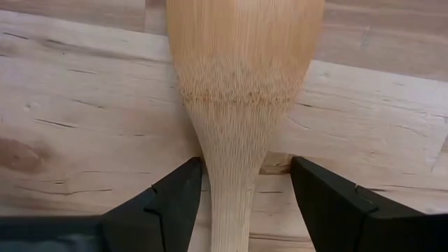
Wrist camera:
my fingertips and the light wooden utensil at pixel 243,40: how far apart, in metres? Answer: 0.056
